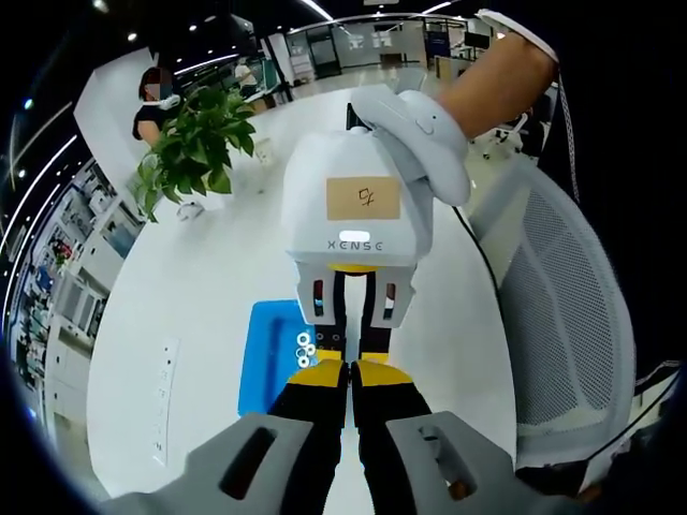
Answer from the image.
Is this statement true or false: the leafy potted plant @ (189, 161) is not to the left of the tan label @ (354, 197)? false
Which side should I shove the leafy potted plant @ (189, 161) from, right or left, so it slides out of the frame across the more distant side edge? left
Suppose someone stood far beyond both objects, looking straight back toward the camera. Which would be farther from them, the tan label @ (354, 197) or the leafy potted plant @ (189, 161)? the tan label
